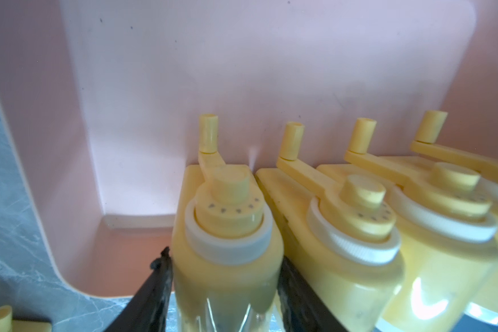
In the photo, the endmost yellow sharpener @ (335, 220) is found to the right of the gripper.
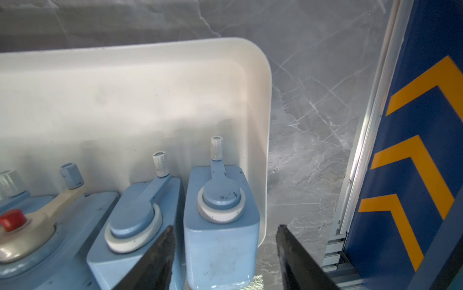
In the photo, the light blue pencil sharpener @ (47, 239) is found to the left of the gripper.
